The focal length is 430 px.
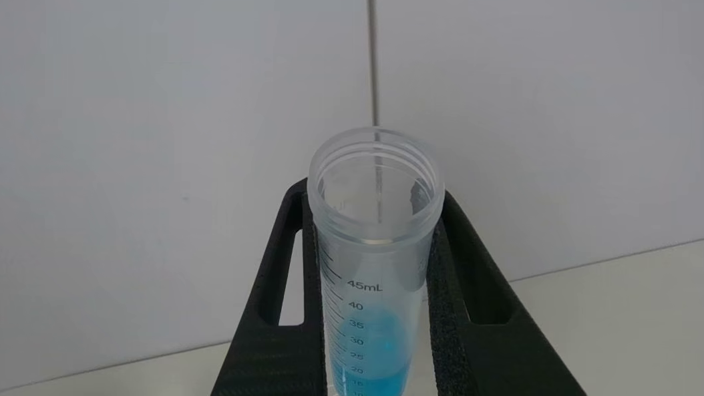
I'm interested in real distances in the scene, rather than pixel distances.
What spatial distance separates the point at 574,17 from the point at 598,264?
30.1cm

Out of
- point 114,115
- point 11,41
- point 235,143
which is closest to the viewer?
point 11,41

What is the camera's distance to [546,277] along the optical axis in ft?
1.518

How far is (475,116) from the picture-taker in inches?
11.96

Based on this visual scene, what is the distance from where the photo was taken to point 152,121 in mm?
257

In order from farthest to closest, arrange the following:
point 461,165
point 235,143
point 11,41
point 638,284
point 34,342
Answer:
point 638,284 > point 34,342 > point 461,165 > point 235,143 > point 11,41

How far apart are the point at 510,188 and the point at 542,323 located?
0.154 metres

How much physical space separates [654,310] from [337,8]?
1.360 ft

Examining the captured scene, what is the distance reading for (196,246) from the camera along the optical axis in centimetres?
33.1

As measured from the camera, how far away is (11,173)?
26.0 centimetres

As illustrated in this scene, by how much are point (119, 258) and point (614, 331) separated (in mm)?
443

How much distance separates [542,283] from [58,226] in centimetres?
44.4

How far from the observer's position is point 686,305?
42.5cm

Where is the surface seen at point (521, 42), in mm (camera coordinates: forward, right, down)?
(274, 106, -97)

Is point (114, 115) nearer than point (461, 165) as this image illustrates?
Yes

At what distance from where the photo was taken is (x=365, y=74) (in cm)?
26.5

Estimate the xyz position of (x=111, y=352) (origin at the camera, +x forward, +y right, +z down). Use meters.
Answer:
(0.397, -0.230, 0.147)

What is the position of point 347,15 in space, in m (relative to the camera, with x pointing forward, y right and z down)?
(0.240, -0.003, -0.101)

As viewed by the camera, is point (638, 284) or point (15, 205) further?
point (638, 284)

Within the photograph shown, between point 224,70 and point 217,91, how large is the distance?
0.014 m

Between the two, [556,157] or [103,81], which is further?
[556,157]

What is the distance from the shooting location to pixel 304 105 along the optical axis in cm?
27.1

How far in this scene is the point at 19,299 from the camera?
0.330 m
